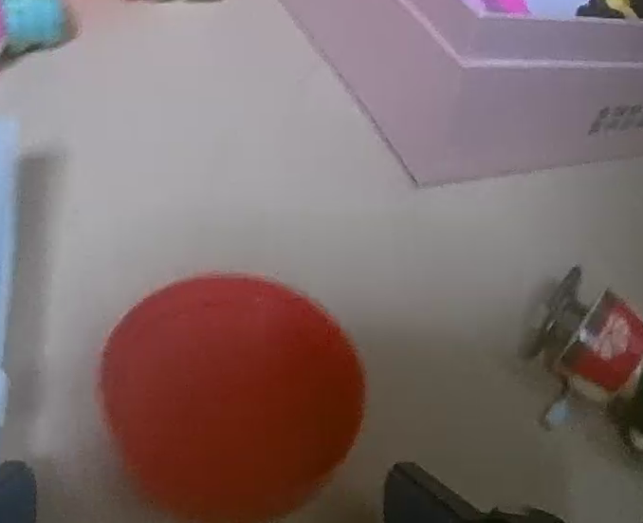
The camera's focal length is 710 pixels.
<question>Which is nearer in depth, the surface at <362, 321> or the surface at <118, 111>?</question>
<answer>the surface at <362, 321></answer>
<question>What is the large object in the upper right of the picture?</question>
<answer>A box</answer>
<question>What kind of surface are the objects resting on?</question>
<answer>A plain, pale, flat surface</answer>
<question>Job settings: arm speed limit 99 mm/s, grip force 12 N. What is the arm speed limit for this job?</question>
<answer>The arm speed limit is 99 mm/s.</answer>
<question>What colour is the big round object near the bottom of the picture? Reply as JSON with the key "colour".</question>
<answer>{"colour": "red"}</answer>
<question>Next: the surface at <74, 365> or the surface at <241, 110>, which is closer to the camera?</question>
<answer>the surface at <74, 365></answer>
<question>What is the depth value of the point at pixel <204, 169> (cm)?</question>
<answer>23.0 centimetres</answer>
